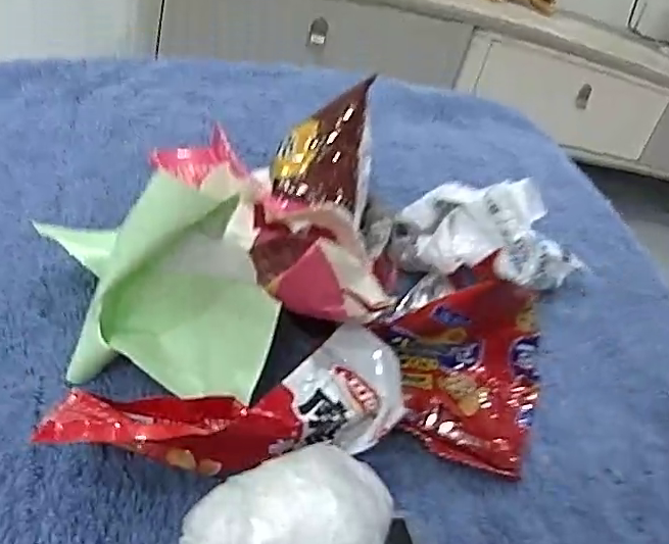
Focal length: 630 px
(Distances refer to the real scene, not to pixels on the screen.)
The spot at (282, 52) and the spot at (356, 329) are 95.8 cm apart.
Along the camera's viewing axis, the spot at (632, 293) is 33.0 cm out.
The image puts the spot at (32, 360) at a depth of 20.0 cm.
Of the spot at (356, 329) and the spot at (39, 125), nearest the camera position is the spot at (356, 329).
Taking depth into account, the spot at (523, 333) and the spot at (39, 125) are 27.1 cm apart.
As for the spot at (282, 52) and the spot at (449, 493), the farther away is the spot at (282, 52).
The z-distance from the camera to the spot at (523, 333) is 21.4 cm.
